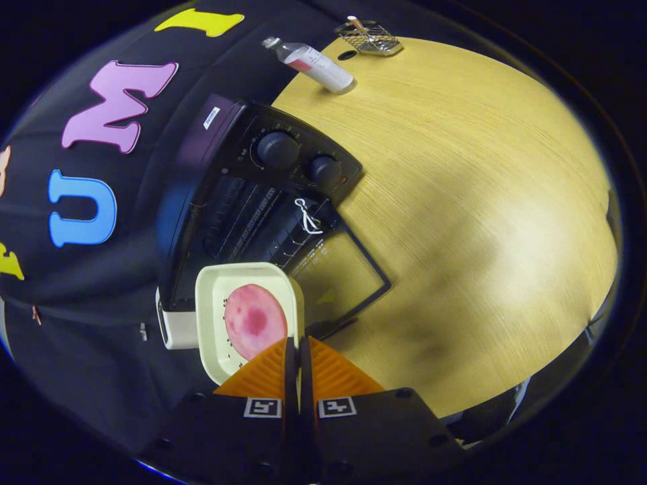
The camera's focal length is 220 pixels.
[request] From where this photo was taken, how far away is the table at (465, 203)?
[reply] 8.4 inches
[request] Would you say the surface at (200, 221) sits under 5 inches away from the camera?
[reply] no
[request] Need depth of the surface at (176, 363) from the camera.
[reply] 23.6 inches
[request] Report the depth value at the surface at (108, 239).
[reply] 19.7 inches
[request] Is it the case that the surface at (455, 228) lies farther from the camera than the surface at (160, 384)?
[reply] no
[request] Depth to the surface at (449, 317), please.
[reply] 8.3 inches
[request] Does the surface at (143, 351) sit beyond the 13 inches mark from the camera?
[reply] yes
